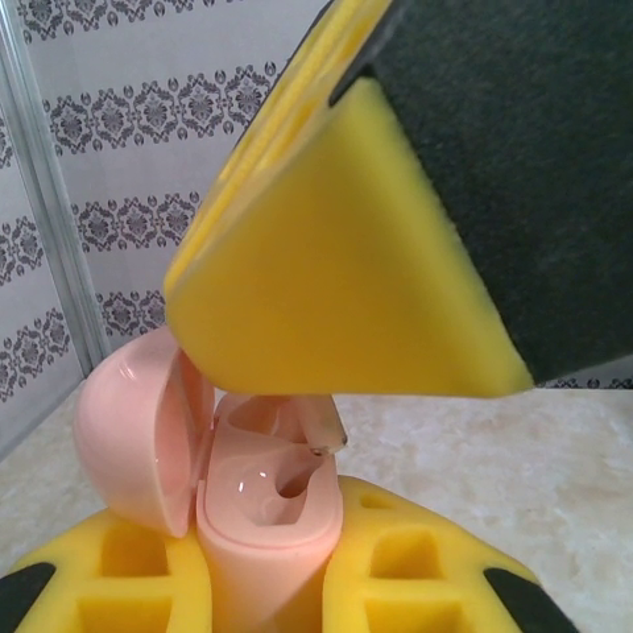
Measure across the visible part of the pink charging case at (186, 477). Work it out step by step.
Real size ~ 3.7 cm
Edge pixels: (74, 430), (337, 541)
Size in pixels = sqrt((337 - 74)**2 + (541 - 430)**2) = 285 px
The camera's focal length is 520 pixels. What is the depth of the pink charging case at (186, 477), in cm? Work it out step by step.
Distance from the camera = focal length * real size / size in pixels = 520 * 3.7 / 285 = 6.8 cm
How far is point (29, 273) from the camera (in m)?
0.691
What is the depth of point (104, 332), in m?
0.791
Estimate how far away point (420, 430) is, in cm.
54.0
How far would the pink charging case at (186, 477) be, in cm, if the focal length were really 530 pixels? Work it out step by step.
Distance from the camera = focal length * real size / size in pixels = 530 * 3.7 / 285 = 6.9 cm
